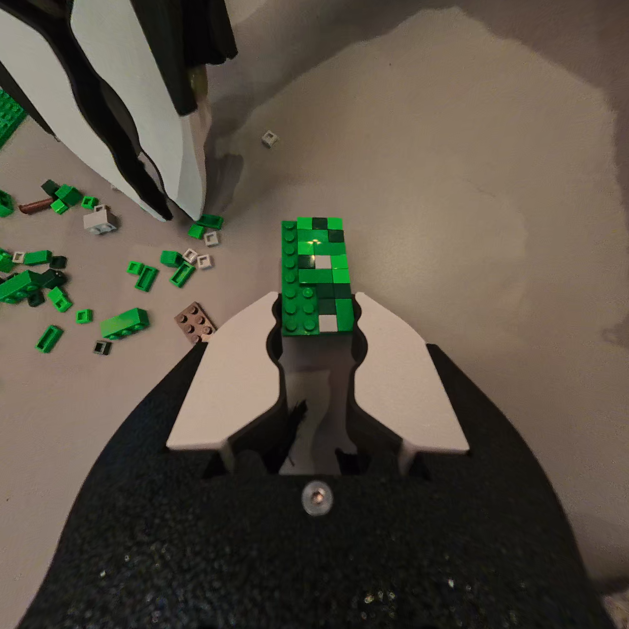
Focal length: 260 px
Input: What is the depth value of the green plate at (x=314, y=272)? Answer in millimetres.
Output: 126 millimetres
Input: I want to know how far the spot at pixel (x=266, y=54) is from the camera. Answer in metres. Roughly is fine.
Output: 0.20 metres
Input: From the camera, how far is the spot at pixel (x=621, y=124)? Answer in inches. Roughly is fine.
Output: 6 inches
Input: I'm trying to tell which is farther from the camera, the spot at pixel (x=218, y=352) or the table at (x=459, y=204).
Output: The table at (x=459, y=204)
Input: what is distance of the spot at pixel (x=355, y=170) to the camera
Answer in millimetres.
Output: 172 millimetres
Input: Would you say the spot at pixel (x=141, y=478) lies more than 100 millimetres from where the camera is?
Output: No
